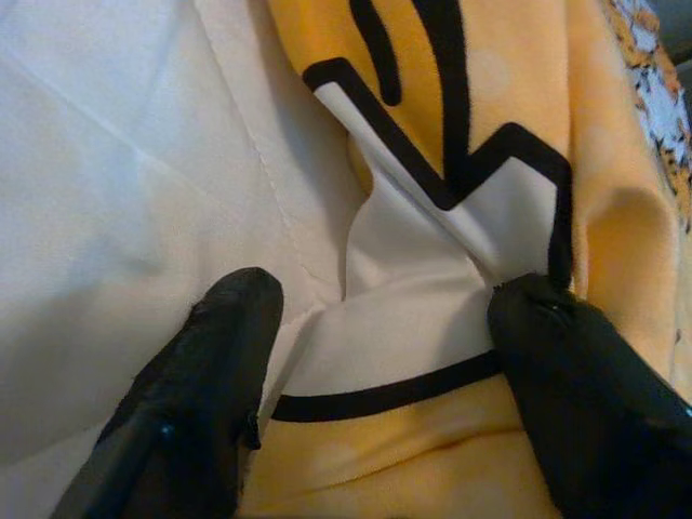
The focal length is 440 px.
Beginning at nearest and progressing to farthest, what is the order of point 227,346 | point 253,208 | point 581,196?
point 227,346, point 581,196, point 253,208

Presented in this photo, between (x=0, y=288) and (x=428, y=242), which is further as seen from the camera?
(x=428, y=242)

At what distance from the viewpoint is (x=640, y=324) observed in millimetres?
88

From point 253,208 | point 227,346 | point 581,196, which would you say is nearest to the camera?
point 227,346

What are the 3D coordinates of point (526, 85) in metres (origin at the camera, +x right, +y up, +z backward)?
(0.038, 0.037, -0.094)

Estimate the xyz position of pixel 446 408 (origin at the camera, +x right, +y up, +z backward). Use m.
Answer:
(0.020, -0.031, -0.093)

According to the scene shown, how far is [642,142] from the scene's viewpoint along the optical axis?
0.315 ft

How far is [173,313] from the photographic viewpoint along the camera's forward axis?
93 millimetres

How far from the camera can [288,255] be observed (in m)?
0.125

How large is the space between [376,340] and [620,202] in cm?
6.1

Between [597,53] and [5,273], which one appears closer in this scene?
[5,273]

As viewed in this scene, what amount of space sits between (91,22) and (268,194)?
54mm

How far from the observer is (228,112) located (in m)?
0.116

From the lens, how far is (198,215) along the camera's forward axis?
10.4 cm

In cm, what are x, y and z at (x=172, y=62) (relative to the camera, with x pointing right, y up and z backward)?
(-4.2, 4.7, -10.4)

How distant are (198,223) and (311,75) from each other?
1.74 inches

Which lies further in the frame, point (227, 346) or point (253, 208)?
point (253, 208)

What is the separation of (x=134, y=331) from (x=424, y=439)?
62mm

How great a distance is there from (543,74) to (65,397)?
0.375ft

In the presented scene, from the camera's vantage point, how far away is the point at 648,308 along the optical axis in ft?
0.292

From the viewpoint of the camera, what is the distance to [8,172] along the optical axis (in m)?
0.078

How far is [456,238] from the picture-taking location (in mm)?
104

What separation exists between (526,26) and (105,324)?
10.5 cm
